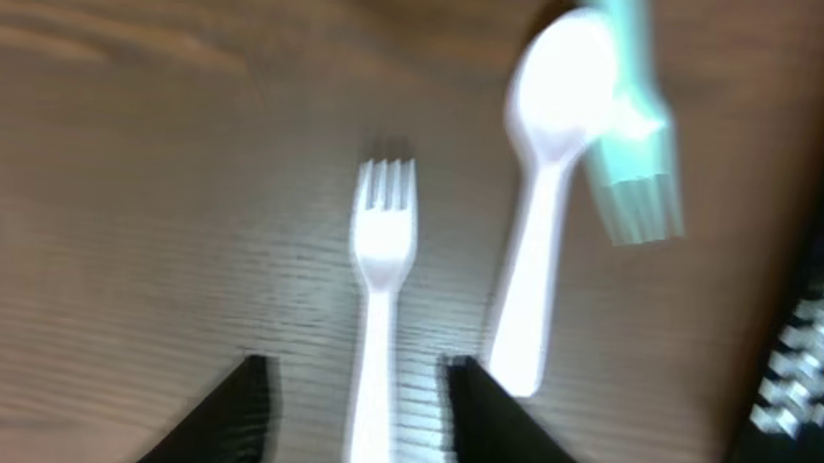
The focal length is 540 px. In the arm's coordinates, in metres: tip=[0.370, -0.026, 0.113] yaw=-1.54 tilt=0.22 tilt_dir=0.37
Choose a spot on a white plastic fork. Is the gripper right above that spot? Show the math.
White plastic fork: pixel (384, 201)
Going straight down, the gripper lands at: (374, 198)
Error right in the image ≈ 0.005 m
Error up in the image ≈ 0.000 m
Image right, in the arm's axes = (cos(yaw), sin(yaw)) = (cos(-1.54), sin(-1.54)) = (0.031, -1.000)
Image up, in the arm's axes = (-sin(yaw), cos(yaw)) = (1.000, 0.031)
Move = error right × image right + error up × image up = 0.005 × (0.031, -1.000) + 0.000 × (1.000, 0.031) = (0.000, -0.005) m
Target = tip + move = (0.370, -0.026) + (0.000, -0.005) = (0.370, -0.031) m
Length of the move = √(0.000² + (-0.005)²) = 0.005 m
Lined up (within 0.02 m)? 0.005 < 0.02, so yes
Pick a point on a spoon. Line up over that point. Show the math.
Spoon: pixel (567, 73)
Going straight down, the gripper lands at: (374, 198)
Error right in the image ≈ 0.071 m
Error up in the image ≈ 0.052 m
Image right, in the arm's axes = (cos(yaw), sin(yaw)) = (cos(-1.54), sin(-1.54)) = (0.031, -1.000)
Image up, in the arm's axes = (-sin(yaw), cos(yaw)) = (1.000, 0.031)
Move = error right × image right + error up × image up = 0.071 × (0.031, -1.000) + 0.052 × (1.000, 0.031) = (0.054, -0.069) m
Target = tip + move = (0.370, -0.026) + (0.054, -0.069) = (0.424, -0.095) m
Length of the move = √(0.054² + (-0.069)²) = 0.088 m
Already lined up (within 0.02 m)? 0.088 ≥ 0.02, so no
